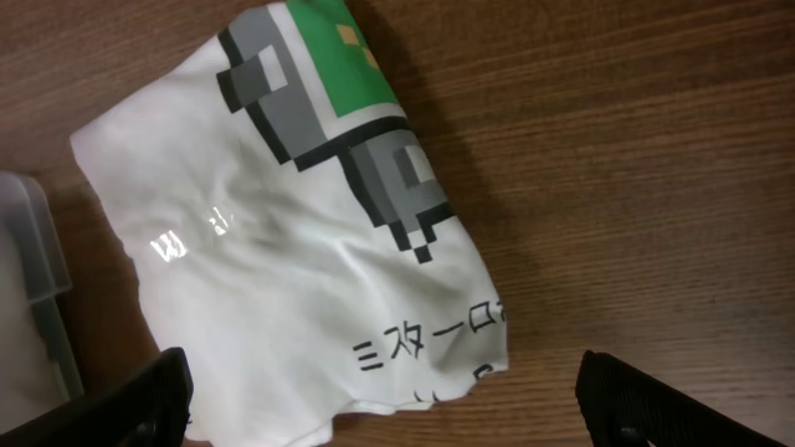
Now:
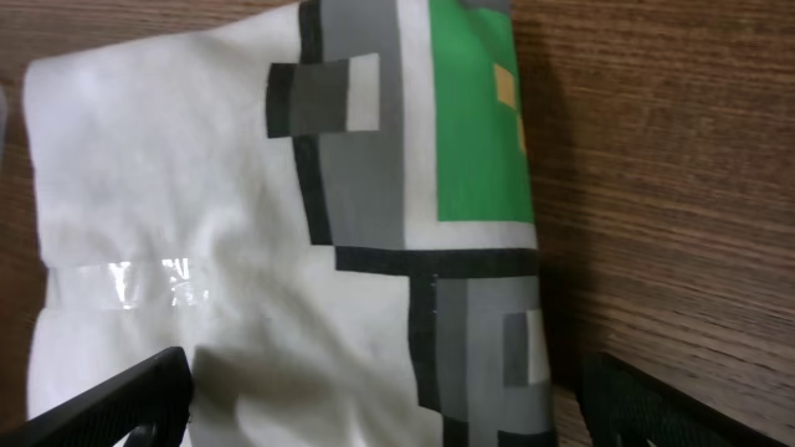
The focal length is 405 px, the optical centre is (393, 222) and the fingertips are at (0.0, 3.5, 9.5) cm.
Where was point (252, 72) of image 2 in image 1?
[208, 83]
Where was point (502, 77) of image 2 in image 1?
[344, 30]
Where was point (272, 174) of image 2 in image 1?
[242, 133]
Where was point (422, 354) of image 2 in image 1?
[361, 193]
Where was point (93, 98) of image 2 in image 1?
[120, 138]
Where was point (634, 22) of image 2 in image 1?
out of view
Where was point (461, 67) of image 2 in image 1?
[316, 33]
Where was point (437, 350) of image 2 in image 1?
[367, 187]
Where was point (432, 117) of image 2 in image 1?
[312, 65]
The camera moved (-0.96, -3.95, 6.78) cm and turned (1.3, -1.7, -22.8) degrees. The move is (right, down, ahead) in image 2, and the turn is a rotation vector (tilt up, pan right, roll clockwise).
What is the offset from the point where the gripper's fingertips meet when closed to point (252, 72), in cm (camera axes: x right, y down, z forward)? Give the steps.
In image 1: (208, 83)
Lens distortion: small
Corrected for the turn = (208, 83) rotated by (-1.3, 1.7, 22.8) degrees = (288, 37)
Disparity in x = 288 - 252 = 36 px
Pixels from centre = 288 - 393 = -105 px
Depth = (focal length * move right - pixels from centre * move ahead) / disparity = (405 * (-0.96) - (-105) * 6.78) / 36 = (-388.8 - (-711.9)) / 36 = 323.1 / 36 = 9.0 cm
Right of the camera = (x - centre x) * depth / focal length = (252 - 393) * 9.0 / 405 = -3.1 cm
Down from the camera = (y - centre y) * depth / focal length = (72 - 222) * 9.0 / 405 = -3.3 cm
From the fingertips = (right, down, depth) - fingertips = (-3.1, -3.3, 9.0) - (0.0, 3.5, 9.5) = (-3.1, -6.8, -0.5) cm
If I closed now, would that point be between the fingertips? no
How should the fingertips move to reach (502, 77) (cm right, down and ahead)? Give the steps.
In image 1: (344, 30)
Lens distortion: small
Corrected for the turn = (344, 30) rotated by (-1.3, 1.7, 22.8) degrees = (432, 39)
Disparity in x = 432 - 502 = -70 px
Pixels from centre = 432 - 393 = 39 px
Depth = (focal length * move right - pixels from centre * move ahead) / disparity = (405 * (-0.96) - 39 * 6.78) / (-70) = (-388.8 - 264.42) / (-70) = -653.22 / (-70) = 9.3 cm
Right of the camera = (x - centre x) * depth / focal length = (502 - 393) * 9.3 / 405 = 2.5 cm
Down from the camera = (y - centre y) * depth / focal length = (77 - 222) * 9.3 / 405 = -3.3 cm
From the fingertips = (right, down, depth) - fingertips = (2.5, -3.3, 9.3) - (0.0, 3.5, 9.5) = (2.5, -6.8, -0.2) cm
If I closed now, would that point be between the fingertips? no
